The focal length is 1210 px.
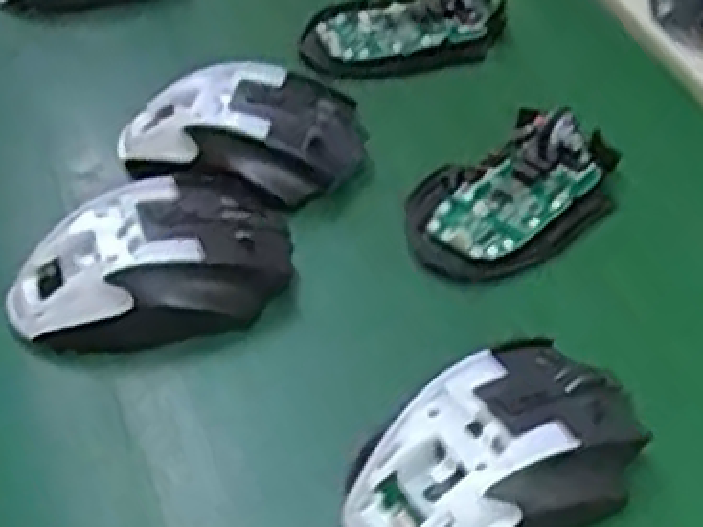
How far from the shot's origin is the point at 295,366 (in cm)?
50.3

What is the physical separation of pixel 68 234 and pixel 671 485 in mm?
267

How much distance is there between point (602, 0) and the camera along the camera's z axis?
2.256 feet

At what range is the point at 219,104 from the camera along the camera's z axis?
0.579m

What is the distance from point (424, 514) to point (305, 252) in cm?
15.7

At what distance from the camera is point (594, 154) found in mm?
582

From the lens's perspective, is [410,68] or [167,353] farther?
[410,68]

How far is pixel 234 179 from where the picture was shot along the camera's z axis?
0.561m

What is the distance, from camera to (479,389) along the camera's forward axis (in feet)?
1.449

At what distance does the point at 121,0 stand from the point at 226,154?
17.2cm

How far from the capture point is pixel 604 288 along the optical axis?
51.4 cm

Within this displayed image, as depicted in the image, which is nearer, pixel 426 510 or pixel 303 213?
pixel 426 510

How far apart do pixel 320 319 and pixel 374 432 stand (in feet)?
0.279

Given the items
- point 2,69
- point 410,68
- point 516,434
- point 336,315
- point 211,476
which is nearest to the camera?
point 516,434

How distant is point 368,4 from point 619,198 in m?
0.200

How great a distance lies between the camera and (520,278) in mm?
529

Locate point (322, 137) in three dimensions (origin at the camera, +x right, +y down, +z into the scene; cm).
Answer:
(-1.4, -6.2, 59.1)

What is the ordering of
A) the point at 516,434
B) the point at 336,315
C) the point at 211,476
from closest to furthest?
1. the point at 516,434
2. the point at 211,476
3. the point at 336,315

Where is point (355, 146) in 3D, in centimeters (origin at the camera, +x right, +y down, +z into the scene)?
(0.2, -5.7, 59.4)

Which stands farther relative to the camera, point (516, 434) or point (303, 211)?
point (303, 211)

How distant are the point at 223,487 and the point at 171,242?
10.6cm

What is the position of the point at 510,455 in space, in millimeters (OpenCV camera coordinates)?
(55, 66, 421)

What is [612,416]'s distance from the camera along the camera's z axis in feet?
1.457
